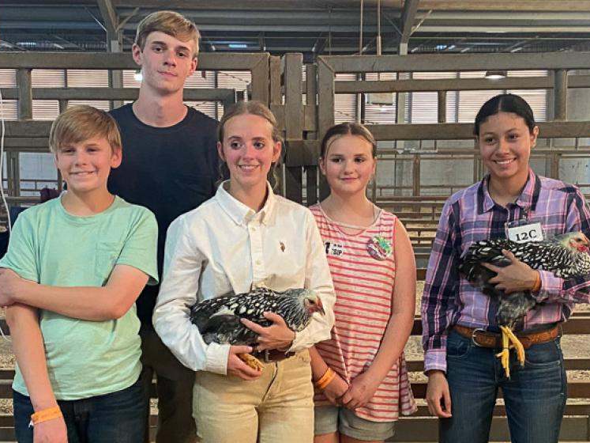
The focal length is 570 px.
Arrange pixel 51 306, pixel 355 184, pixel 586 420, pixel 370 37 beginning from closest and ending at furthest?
pixel 51 306 → pixel 355 184 → pixel 586 420 → pixel 370 37

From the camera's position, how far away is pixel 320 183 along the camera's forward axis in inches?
73.2

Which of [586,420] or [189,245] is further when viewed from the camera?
[586,420]

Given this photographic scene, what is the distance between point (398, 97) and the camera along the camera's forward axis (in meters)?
11.2

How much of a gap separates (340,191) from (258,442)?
0.67 metres

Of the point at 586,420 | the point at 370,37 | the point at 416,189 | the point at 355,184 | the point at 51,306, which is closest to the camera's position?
the point at 51,306

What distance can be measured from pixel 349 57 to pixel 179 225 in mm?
801

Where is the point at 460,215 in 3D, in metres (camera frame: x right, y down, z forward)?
(0.45, -0.02, 1.56)

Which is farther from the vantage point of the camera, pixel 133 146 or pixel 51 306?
pixel 133 146

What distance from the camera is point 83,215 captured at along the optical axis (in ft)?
4.56

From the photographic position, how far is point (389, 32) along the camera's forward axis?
396 inches

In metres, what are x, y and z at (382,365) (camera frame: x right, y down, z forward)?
(0.23, 0.37, 1.49)

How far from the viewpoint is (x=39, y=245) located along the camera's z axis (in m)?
1.34

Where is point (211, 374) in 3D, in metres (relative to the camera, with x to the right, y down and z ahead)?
(-0.20, 0.36, 1.35)

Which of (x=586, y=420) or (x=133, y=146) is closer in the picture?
(x=133, y=146)

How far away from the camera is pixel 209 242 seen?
137 cm

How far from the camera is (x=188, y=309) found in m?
1.36

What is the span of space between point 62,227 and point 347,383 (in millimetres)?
802

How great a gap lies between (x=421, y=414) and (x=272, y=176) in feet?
5.79

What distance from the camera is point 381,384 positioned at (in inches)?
59.4

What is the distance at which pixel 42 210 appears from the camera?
139 centimetres

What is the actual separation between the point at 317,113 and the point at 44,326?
103 cm

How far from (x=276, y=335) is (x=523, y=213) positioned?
72 centimetres
